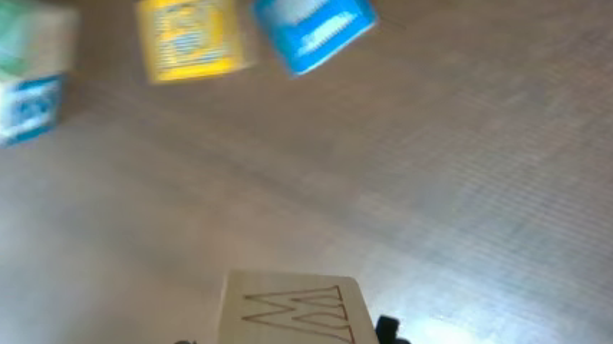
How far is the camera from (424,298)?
226 mm

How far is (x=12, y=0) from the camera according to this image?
0.183m

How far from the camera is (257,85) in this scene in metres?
0.208

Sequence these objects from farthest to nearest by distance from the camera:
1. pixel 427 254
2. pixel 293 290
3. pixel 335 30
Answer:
pixel 427 254 → pixel 335 30 → pixel 293 290

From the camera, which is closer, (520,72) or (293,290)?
(293,290)

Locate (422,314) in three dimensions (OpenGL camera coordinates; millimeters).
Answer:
(56, -70, -228)

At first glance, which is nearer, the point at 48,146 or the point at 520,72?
the point at 520,72

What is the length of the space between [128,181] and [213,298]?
0.076 metres

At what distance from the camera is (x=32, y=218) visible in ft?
0.795

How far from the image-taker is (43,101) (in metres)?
0.215

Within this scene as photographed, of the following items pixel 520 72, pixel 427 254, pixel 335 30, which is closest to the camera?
pixel 335 30

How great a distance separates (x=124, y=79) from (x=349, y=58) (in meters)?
0.105

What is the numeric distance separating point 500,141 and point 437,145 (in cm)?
2.5

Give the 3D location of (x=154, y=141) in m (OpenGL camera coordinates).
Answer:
(-0.074, 0.015, -0.222)

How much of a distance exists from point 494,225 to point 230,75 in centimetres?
13.5

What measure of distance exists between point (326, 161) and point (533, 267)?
0.104 metres

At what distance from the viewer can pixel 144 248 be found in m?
0.238

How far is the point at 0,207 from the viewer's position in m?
0.243

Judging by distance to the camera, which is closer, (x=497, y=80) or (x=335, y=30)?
(x=335, y=30)

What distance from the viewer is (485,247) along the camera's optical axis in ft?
0.708

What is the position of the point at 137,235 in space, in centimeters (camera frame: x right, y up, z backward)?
(-8.9, -3.4, -23.7)

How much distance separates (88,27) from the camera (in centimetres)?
21.1

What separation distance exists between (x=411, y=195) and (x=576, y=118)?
0.232 feet
